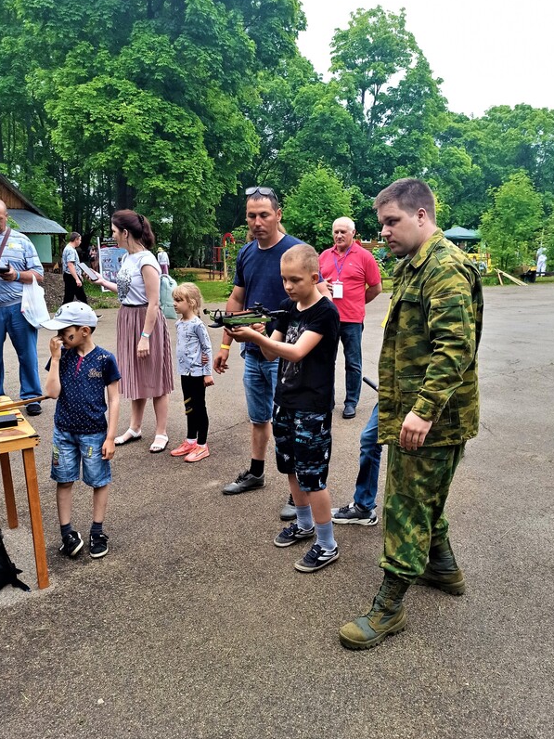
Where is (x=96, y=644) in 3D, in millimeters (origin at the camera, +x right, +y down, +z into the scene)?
(-831, 1270, 2574)

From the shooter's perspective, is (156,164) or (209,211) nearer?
(156,164)

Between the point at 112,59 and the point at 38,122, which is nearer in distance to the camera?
the point at 112,59

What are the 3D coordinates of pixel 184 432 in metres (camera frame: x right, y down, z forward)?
(-0.92, 0.62, 5.54)

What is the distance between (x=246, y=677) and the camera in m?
2.38

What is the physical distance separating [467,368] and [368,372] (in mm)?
6199

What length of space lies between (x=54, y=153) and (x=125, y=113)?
1900 centimetres

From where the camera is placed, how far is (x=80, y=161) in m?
21.9

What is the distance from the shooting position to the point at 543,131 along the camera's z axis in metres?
45.1

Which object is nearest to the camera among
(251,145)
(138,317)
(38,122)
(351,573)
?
(351,573)

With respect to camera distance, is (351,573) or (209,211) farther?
(209,211)

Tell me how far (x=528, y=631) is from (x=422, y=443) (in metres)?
1.15

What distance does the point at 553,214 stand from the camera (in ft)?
105

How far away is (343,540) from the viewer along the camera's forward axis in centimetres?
352

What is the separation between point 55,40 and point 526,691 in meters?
22.0

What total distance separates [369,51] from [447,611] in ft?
124

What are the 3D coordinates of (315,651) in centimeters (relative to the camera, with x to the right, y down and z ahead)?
(18, 129, 254)

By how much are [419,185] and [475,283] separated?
1.66 feet

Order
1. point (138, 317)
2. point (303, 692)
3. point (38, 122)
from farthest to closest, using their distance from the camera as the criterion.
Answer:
point (38, 122) → point (138, 317) → point (303, 692)

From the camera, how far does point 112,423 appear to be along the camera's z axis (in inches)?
125

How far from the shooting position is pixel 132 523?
3.71 meters

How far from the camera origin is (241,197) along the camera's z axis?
1474 inches

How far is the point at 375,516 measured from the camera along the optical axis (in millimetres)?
3764
